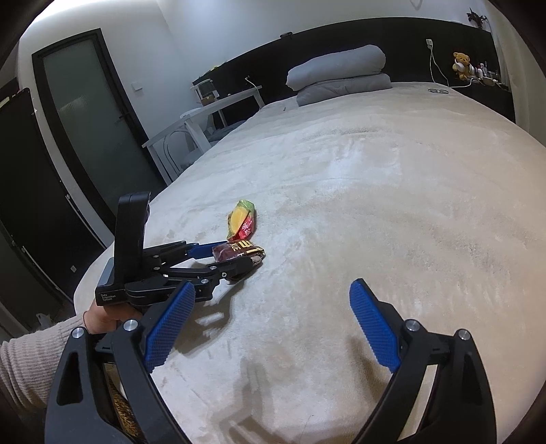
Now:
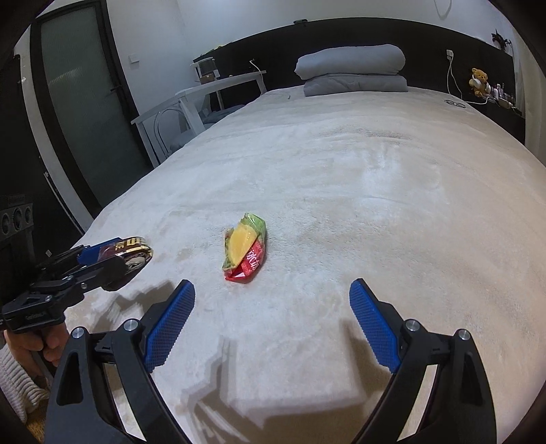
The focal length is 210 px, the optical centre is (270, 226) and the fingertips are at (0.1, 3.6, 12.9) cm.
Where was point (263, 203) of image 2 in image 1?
[255, 194]
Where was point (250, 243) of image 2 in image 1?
[243, 218]
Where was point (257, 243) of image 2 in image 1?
[248, 217]
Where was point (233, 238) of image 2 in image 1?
[232, 217]
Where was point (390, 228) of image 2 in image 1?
[339, 195]
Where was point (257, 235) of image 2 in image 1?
[248, 212]
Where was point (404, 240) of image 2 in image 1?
[350, 202]
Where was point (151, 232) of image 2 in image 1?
[174, 226]
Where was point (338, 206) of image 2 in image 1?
[304, 187]
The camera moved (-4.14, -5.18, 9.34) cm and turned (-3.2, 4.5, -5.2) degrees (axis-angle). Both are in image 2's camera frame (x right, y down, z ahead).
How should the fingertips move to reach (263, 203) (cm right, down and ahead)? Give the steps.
In image 1: (255, 194)
Lens distortion: small
Corrected for the turn = (255, 194) rotated by (3.2, -4.5, 5.2) degrees = (242, 180)
Shift in y = 180 - 203 = -23 px
Pixels from centre = 180 - 226 = -46 px
Depth = (focal length × move down - pixels from centre × move ahead) / shift = (210 × (-5.18) - (-46) × 9.34) / (-23) = (-1087.8 - (-429.64)) / (-23) = -658.16 / (-23) = 28.6 cm
Right of the camera = (x - centre x) × depth / focal length = (263 - 270) × 28.6 / 210 = -1.0 cm
Down from the camera = (y - centre y) × depth / focal length = (203 - 226) × 28.6 / 210 = -3.1 cm
Offset = (right, down, depth) - fingertips = (-1.0, -3.1, 28.6) - (0.1, 3.6, 12.9) = (-1.1, -6.7, 15.7) cm
Between the fingers? no
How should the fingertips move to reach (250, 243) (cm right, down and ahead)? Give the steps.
In image 1: (243, 218)
Lens distortion: small
Corrected for the turn = (243, 218) rotated by (3.2, -4.5, 5.2) degrees = (227, 203)
Shift in y = 203 - 243 = -40 px
Pixels from centre = 203 - 226 = -23 px
Depth = (focal length × move down - pixels from centre × move ahead) / shift = (210 × (-5.18) - (-23) × 9.34) / (-40) = (-1087.8 - (-214.82)) / (-40) = -872.98 / (-40) = 21.8 cm
Right of the camera = (x - centre x) × depth / focal length = (250 - 270) × 21.8 / 210 = -2.1 cm
Down from the camera = (y - centre y) × depth / focal length = (243 - 226) × 21.8 / 210 = 1.8 cm
Offset = (right, down, depth) - fingertips = (-2.1, 1.8, 21.8) - (0.1, 3.6, 12.9) = (-2.2, -1.8, 8.9) cm
Between the fingers? no
